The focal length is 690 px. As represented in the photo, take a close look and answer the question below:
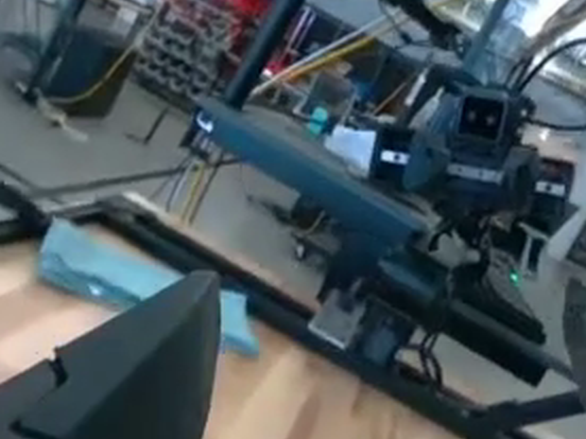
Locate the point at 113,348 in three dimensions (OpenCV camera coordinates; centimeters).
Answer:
(-2.0, 1.4, 7.9)

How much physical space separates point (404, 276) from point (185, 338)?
2.201ft

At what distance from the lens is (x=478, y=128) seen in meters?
0.588

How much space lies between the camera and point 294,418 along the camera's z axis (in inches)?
20.92

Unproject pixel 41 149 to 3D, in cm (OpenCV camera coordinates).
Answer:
(-109.0, -30.8, 304.1)

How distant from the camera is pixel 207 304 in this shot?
3.79 inches

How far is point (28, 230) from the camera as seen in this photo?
0.602m

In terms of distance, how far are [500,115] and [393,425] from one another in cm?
28.2

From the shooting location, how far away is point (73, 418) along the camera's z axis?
0.209 ft

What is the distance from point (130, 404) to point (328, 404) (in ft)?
1.717

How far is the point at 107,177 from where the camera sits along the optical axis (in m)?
3.105

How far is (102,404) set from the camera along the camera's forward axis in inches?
2.64

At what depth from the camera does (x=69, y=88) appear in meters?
3.723

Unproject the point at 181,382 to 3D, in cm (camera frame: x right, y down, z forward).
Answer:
(-1.4, 2.0, 8.8)

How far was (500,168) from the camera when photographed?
0.599 meters
